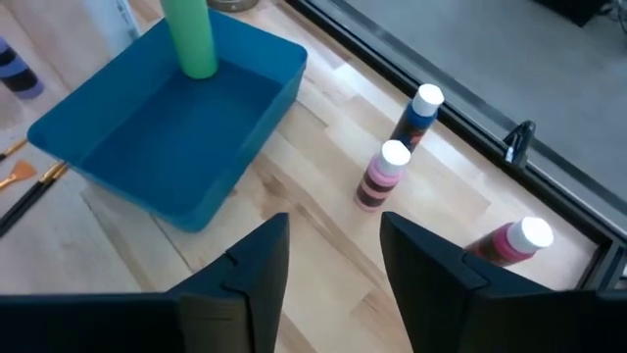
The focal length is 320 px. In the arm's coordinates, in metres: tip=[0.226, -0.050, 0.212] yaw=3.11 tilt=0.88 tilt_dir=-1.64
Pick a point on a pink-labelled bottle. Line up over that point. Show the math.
Pink-labelled bottle: pixel (382, 174)
Going straight down, the gripper lands at: (313, 311)
Gap right in the image: about 0.062 m
Gap up in the image: about 0.109 m
Image right, in the arm's axes = (cos(yaw), sin(yaw)) = (cos(3.11), sin(3.11)) = (-1.000, 0.032)
Image up, in the arm's axes = (-sin(yaw), cos(yaw)) = (-0.032, -1.000)
Move = gap right * image right + gap up * image up = 0.062 * (-1.000, 0.032) + 0.109 * (-0.032, -1.000) = (-0.065, -0.107) m
New position = tip + move = (0.226, -0.050) + (-0.065, -0.107) = (0.161, -0.157) m
Distance to move = sqrt((-0.065)^2 + (-0.107)^2) = 0.125 m
Already lined up (within 0.02 m)? 0.125 >= 0.02, so no
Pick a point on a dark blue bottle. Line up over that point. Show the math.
Dark blue bottle: pixel (418, 113)
Going straight down, the gripper lands at: (313, 311)
Gap right in the image: about 0.109 m
Gap up in the image: about 0.186 m
Image right, in the arm's axes = (cos(yaw), sin(yaw)) = (cos(3.11), sin(3.11)) = (-1.000, 0.032)
Image up, in the arm's axes = (-sin(yaw), cos(yaw)) = (-0.032, -1.000)
Move = gap right * image right + gap up * image up = 0.109 * (-1.000, 0.032) + 0.186 * (-0.032, -1.000) = (-0.115, -0.183) m
New position = tip + move = (0.226, -0.050) + (-0.115, -0.183) = (0.111, -0.233) m
Distance to move = sqrt((-0.115)^2 + (-0.183)^2) = 0.216 m
Already lined up (within 0.02 m)? 0.216 >= 0.02, so no
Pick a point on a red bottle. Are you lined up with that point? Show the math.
Red bottle: pixel (511, 241)
Going straight down, the gripper lands at: (313, 311)
Gap right in the image: about 0.169 m
Gap up in the image: about 0.047 m
Image right, in the arm's axes = (cos(yaw), sin(yaw)) = (cos(3.11), sin(3.11)) = (-1.000, 0.032)
Image up, in the arm's axes = (-sin(yaw), cos(yaw)) = (-0.032, -1.000)
Move = gap right * image right + gap up * image up = 0.169 * (-1.000, 0.032) + 0.047 * (-0.032, -1.000) = (-0.171, -0.042) m
New position = tip + move = (0.226, -0.050) + (-0.171, -0.042) = (0.055, -0.092) m
Distance to move = sqrt((-0.171)^2 + (-0.042)^2) = 0.176 m
Lined up (within 0.02 m)? 0.176 >= 0.02, so no
